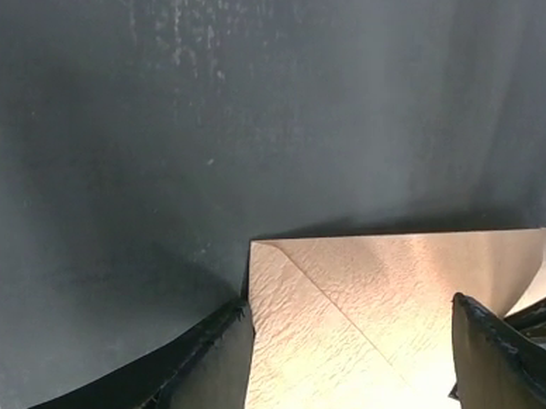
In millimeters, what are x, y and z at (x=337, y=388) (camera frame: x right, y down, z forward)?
(22, 63, 183)

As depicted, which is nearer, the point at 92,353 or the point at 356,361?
the point at 92,353

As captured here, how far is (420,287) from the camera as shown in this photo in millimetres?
181

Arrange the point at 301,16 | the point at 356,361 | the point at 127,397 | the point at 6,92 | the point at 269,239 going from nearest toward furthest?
the point at 127,397 < the point at 6,92 < the point at 301,16 < the point at 269,239 < the point at 356,361

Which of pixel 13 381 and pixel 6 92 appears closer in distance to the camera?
pixel 6 92

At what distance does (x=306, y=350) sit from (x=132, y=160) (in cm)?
8.2

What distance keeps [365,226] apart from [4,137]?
3.76 inches

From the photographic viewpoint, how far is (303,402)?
177 millimetres

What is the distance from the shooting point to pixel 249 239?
0.14 m

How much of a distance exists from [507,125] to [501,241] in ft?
0.14

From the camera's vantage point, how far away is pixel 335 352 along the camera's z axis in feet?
0.57

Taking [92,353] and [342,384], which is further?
[342,384]

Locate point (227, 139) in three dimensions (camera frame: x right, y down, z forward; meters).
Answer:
(-0.010, -0.015, 0.130)

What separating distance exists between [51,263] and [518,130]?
14.7 cm

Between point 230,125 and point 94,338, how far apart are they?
0.194 ft

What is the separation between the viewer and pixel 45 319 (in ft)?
0.41

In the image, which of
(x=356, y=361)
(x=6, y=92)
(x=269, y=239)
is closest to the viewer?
(x=6, y=92)

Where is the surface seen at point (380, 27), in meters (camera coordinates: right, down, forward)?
(0.027, -0.044, 0.137)

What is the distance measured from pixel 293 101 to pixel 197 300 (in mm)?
56

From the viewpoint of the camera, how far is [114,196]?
4.84 inches

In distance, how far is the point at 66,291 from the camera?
126 millimetres

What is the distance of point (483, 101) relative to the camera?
0.544 ft

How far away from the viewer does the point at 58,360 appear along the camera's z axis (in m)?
0.13
